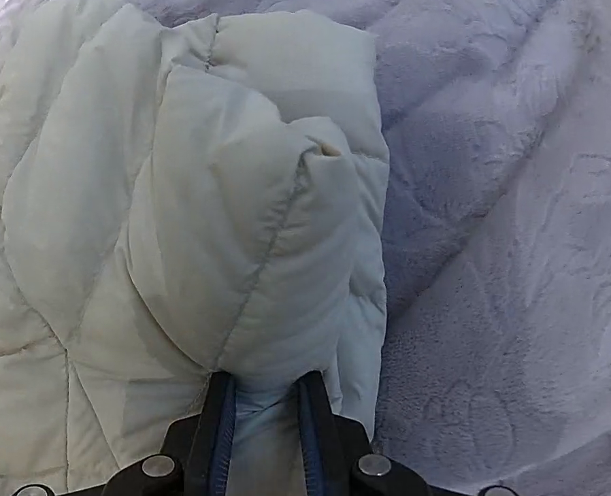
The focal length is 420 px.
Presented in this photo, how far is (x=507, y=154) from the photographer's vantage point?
0.14 metres

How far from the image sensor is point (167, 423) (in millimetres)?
105

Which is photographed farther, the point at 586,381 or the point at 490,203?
the point at 490,203

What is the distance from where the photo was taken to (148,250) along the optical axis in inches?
4.02

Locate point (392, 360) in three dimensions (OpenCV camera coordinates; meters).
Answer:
(0.031, 0.038, 0.140)

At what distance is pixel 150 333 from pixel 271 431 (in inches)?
1.63

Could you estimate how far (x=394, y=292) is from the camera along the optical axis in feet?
0.49

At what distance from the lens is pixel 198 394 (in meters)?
0.11

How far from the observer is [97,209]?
114mm

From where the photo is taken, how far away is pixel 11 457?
0.11 m

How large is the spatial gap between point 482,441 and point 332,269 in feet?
0.25

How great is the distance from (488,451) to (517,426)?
0.01m

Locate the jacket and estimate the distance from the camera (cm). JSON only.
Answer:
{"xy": [114, 225], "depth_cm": 11.4}

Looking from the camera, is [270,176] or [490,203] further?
[490,203]

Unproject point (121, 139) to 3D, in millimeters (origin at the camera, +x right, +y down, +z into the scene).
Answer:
(-56, -34, 118)

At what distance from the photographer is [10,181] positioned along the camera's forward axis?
121 millimetres

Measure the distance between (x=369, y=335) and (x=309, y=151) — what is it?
0.06 metres
